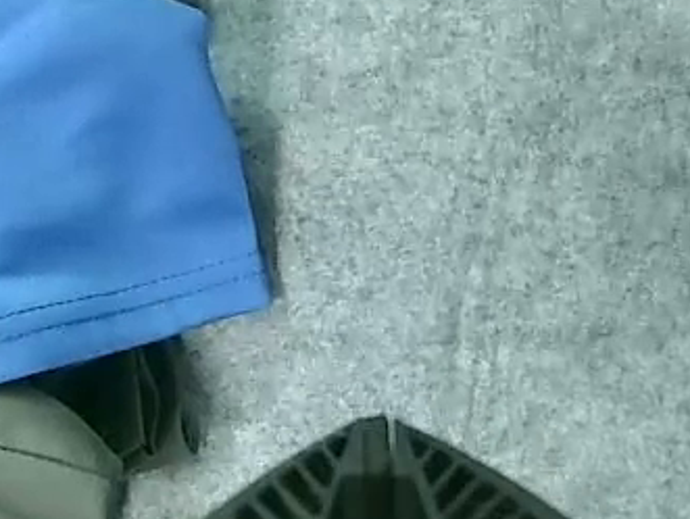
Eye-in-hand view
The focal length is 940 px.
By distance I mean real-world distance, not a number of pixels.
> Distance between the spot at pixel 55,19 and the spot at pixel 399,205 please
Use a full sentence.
The direct distance between the spot at pixel 55,19 and the spot at pixel 399,205 works out to 0.104 meters.
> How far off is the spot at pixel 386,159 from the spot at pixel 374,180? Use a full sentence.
The spot at pixel 374,180 and the spot at pixel 386,159 sit about 0.007 meters from each other.
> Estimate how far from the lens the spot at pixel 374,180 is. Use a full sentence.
Seen from the camera, the spot at pixel 374,180 lies at a depth of 0.283 meters.
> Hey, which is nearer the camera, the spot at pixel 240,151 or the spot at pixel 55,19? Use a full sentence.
When the spot at pixel 240,151 and the spot at pixel 55,19 are compared by distance to the camera, the closer is the spot at pixel 55,19.
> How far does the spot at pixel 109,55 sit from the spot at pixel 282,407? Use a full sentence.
As the crow flies, the spot at pixel 282,407 to the spot at pixel 109,55 is 0.110 meters.
